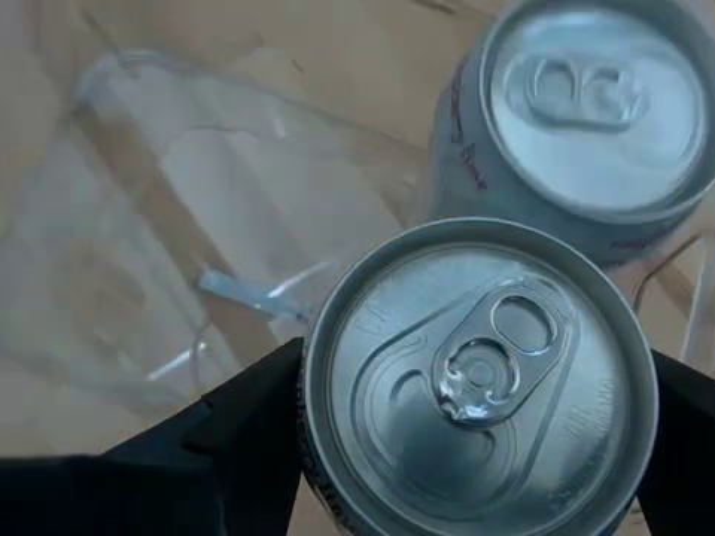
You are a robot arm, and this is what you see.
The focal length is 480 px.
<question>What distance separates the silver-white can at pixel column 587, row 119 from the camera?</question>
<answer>11.2 cm</answer>
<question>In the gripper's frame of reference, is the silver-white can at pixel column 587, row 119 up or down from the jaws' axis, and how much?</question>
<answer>4.9 cm up</answer>
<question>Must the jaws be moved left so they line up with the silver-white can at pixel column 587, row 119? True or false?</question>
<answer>false</answer>
